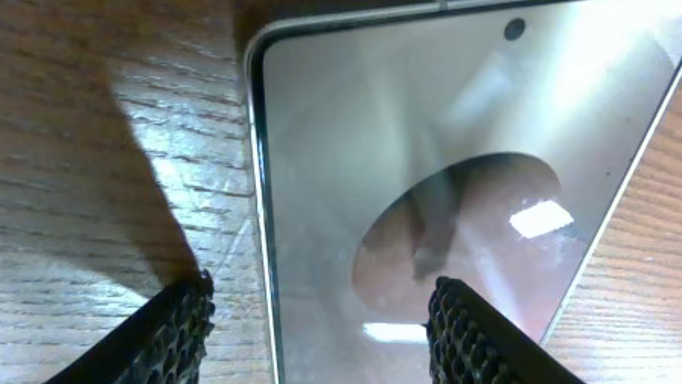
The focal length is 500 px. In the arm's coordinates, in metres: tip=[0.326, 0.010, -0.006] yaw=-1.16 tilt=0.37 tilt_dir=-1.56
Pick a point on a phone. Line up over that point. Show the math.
Phone: pixel (466, 118)
Going straight down, the gripper lands at: (307, 293)
Error right in the picture ≈ 0.025 m
Error up in the picture ≈ 0.038 m
Picture right, in the arm's axes = (cos(yaw), sin(yaw)) = (cos(-1.16), sin(-1.16)) = (0.399, -0.917)
Picture up, in the arm's axes = (-sin(yaw), cos(yaw)) = (0.917, 0.399)
Move = error right × picture right + error up × picture up = 0.025 × (0.399, -0.917) + 0.038 × (0.917, 0.399) = (0.045, -0.008) m
Target = tip + move = (0.326, 0.010) + (0.045, -0.008) = (0.371, 0.002) m
Length of the move = √(0.045² + (-0.008)²) = 0.046 m
Lined up to begin with (within 0.02 m)? 0.046 ≥ 0.02, so no
